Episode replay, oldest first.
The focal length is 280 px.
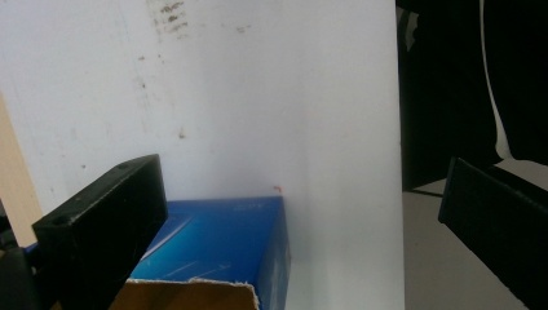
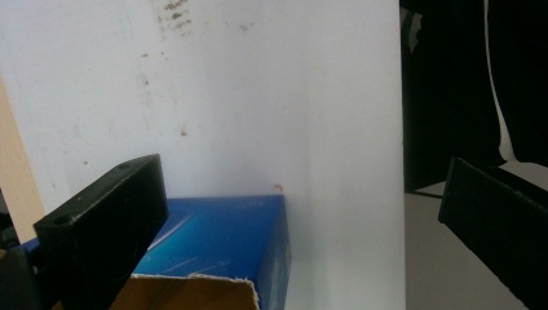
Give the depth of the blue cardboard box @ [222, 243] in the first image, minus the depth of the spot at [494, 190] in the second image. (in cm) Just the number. 17
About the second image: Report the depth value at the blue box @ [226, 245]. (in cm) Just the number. 24
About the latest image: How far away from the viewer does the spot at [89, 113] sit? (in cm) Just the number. 36
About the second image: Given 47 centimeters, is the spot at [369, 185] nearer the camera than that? Yes
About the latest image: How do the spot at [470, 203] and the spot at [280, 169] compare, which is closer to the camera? spot at [470, 203]
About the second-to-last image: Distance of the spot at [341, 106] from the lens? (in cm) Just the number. 31
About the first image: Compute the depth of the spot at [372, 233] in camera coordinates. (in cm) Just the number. 34
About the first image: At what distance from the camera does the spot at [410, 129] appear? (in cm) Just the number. 42
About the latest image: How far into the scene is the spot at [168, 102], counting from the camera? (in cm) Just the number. 34
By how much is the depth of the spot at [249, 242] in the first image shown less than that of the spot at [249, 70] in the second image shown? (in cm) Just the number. 7
